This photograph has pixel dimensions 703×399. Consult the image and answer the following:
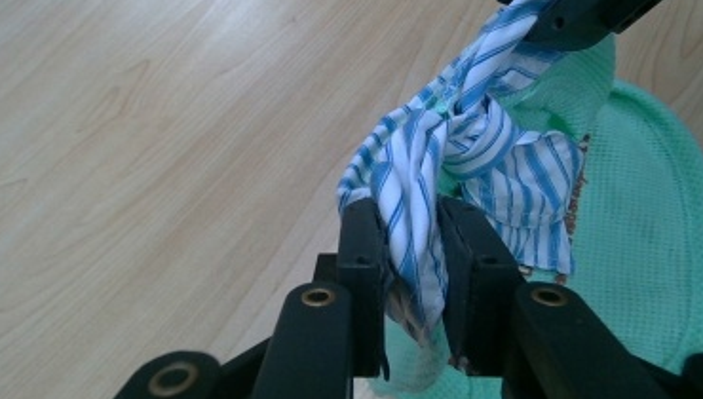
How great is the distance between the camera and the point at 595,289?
0.590 feet

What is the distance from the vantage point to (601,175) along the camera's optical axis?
0.655 feet

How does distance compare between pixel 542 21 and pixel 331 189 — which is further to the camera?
pixel 331 189

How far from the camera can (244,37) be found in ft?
0.875

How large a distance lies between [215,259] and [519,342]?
0.170 meters

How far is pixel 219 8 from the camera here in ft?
0.917

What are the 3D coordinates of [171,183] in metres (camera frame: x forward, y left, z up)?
(0.228, 0.098, 0.009)

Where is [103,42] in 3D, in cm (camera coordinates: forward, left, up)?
(27.9, 16.4, 10.3)

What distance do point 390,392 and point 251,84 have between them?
186 millimetres

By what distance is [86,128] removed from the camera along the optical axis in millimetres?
250

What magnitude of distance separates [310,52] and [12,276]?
20.2 cm

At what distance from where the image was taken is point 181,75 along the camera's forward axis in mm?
259

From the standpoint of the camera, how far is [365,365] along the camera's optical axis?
0.075 m

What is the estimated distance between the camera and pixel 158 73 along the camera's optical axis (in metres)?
0.262

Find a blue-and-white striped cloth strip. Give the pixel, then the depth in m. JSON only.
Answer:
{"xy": [456, 143], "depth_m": 0.100}

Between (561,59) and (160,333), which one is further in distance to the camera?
(160,333)

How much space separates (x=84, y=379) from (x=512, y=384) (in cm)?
19.9

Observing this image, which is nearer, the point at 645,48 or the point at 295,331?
the point at 295,331
